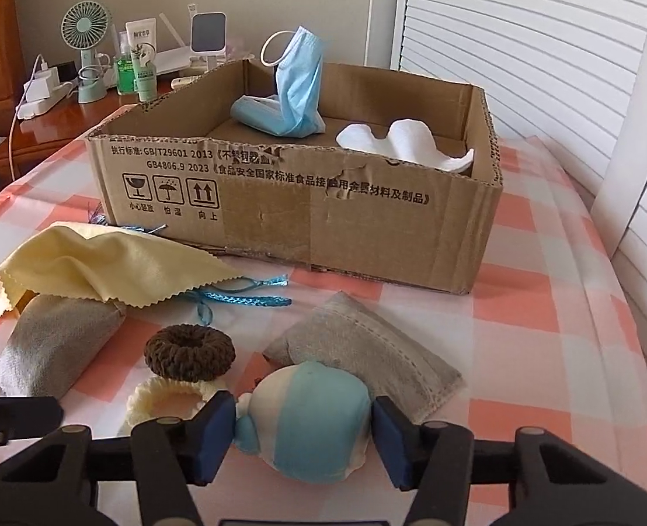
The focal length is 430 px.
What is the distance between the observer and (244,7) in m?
0.879

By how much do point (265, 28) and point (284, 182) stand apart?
0.868 metres

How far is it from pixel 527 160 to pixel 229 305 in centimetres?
35.5

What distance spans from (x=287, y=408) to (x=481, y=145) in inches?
10.12

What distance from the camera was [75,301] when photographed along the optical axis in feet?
0.684

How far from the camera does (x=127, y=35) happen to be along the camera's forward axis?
0.631 m

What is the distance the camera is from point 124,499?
0.482ft

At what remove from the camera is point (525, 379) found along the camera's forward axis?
205 millimetres

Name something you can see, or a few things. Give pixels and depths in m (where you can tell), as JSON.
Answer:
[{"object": "cardboard box", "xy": [319, 218], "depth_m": 0.241}, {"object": "grey mask", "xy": [366, 358], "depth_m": 0.192}, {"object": "brown hair tie", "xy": [191, 349]}, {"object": "blue-and-white plush toy", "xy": [308, 422], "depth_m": 0.120}, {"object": "grey sock", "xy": [51, 346], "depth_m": 0.181}, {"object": "wooden nightstand", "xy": [86, 113], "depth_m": 0.688}]

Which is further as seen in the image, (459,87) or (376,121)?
(376,121)

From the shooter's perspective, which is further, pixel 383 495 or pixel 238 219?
pixel 238 219

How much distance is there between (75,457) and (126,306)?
16.3 cm

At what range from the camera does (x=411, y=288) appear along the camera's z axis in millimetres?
258

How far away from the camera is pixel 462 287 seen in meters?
0.244

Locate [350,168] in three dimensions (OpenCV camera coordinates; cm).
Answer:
(1.4, -4.8, 21.8)

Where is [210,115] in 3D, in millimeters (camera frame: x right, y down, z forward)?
(-108, -145, 398)

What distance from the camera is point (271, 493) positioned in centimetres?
15.8

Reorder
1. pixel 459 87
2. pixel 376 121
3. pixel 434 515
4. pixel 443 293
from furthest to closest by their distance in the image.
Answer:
pixel 376 121, pixel 459 87, pixel 443 293, pixel 434 515
